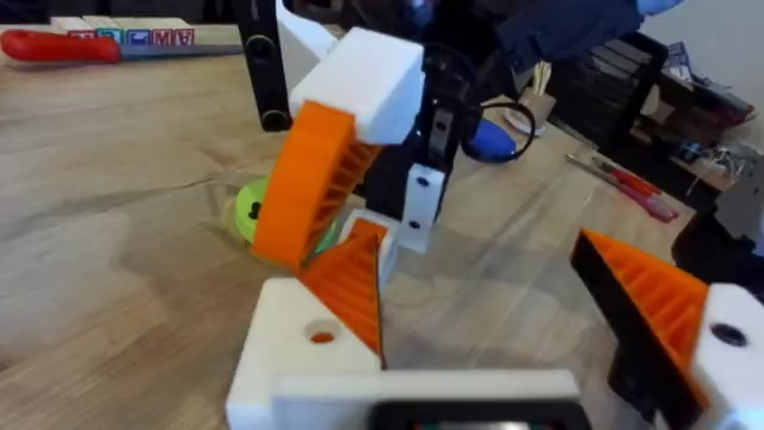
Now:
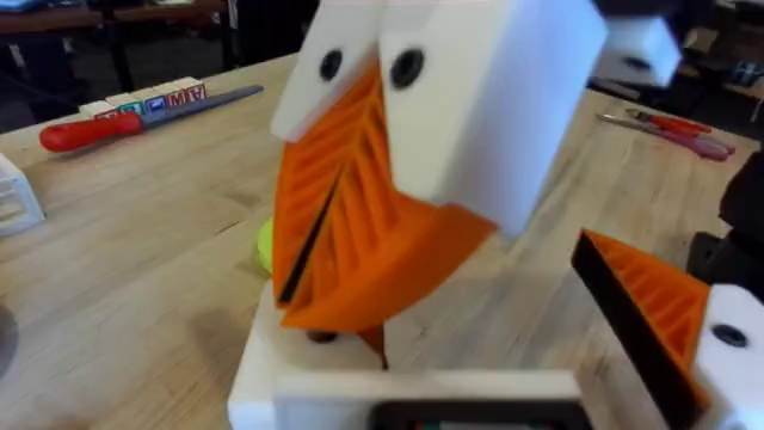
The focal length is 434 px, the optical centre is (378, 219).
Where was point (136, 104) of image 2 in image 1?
[116, 31]
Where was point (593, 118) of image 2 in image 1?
[563, 158]
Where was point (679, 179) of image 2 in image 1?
[630, 230]
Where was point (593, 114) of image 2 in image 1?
[563, 154]
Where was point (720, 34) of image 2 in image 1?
[675, 110]
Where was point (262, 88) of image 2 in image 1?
hidden
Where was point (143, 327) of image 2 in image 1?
[91, 268]
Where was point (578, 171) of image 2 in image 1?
[544, 203]
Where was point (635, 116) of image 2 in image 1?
[599, 165]
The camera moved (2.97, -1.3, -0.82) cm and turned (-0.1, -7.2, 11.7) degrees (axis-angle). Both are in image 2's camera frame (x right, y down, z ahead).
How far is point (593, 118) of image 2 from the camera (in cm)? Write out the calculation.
Match in image 1: (563, 158)
Lens distortion: small
Without the rotation = (563, 158) rotated by (0.1, 7.2, -11.7) degrees = (613, 109)
Shift in x = 613 - 593 = 20 px
Pixels from centre = 613 - 378 = 235 px
Depth = (focal length × move right - pixels from centre × move ahead) / shift = (434 × 2.97 - 235 × (-0.82)) / 20 = (1288.98 - (-192.7)) / 20 = 1481.68 / 20 = 74.1 cm
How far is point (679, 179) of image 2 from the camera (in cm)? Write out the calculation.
Match in image 1: (630, 230)
Lens distortion: small
Without the rotation = (630, 230) rotated by (0.1, 7.2, -11.7) degrees = (705, 168)
Shift in x = 705 - 679 = 26 px
Pixels from centre = 705 - 378 = 327 px
Depth = (focal length × move right - pixels from centre × move ahead) / shift = (434 × 2.97 - 327 × (-0.82)) / 26 = (1288.98 - (-268.14)) / 26 = 1557.12 / 26 = 59.9 cm
